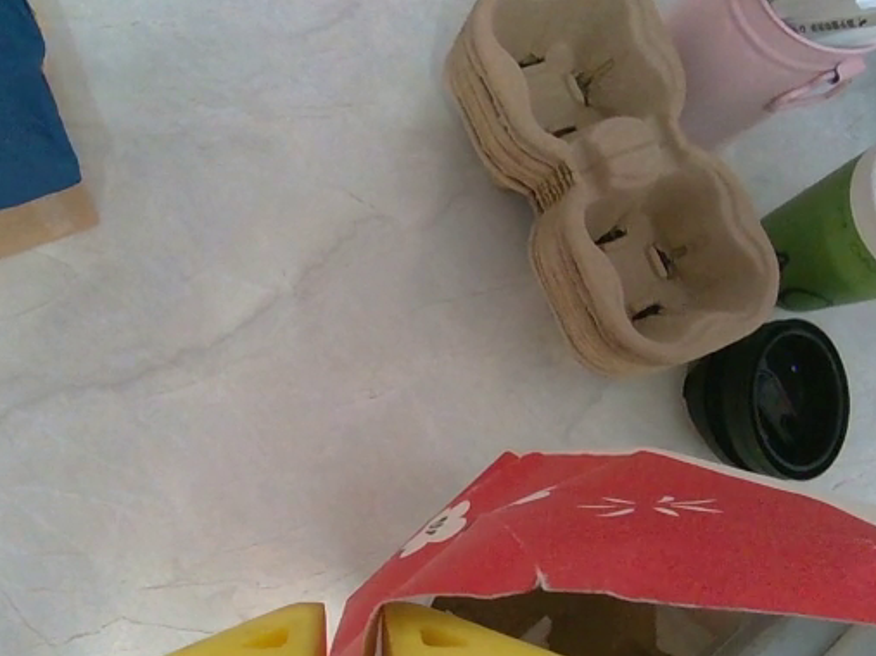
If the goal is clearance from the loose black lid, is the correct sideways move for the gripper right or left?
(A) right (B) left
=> B
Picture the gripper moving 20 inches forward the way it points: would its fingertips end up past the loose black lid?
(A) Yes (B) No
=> A
